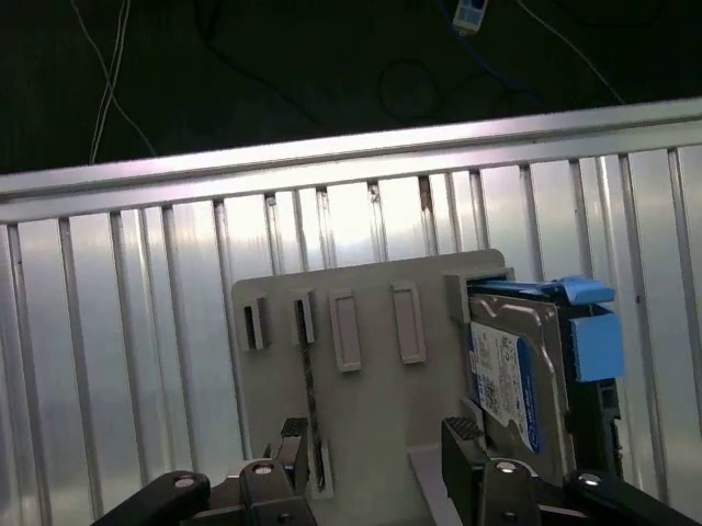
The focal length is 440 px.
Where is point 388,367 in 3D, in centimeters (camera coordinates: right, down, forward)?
(3.0, 7.5, 32.5)

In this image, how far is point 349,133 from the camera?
3.848 feet

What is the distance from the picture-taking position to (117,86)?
3.810 ft

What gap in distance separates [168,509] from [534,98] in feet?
4.294

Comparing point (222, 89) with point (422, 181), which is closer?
point (422, 181)

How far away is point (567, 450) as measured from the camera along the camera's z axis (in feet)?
0.607

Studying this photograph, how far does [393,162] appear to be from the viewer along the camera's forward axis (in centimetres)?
33.7

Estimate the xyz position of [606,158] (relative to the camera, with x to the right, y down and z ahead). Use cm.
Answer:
(20.2, -8.6, 33.8)

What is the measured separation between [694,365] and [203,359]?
0.383 metres

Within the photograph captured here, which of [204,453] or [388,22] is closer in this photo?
[204,453]

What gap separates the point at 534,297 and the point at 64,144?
1.325 meters

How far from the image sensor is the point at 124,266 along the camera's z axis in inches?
13.10

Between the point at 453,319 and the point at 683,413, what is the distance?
199 mm

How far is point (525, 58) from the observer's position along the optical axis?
1.170m

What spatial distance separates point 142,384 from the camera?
331 millimetres

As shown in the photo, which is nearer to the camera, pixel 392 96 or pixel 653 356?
pixel 653 356

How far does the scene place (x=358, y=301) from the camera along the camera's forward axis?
1.068 ft

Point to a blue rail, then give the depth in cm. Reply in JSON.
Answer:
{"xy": [595, 340], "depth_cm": 17.7}
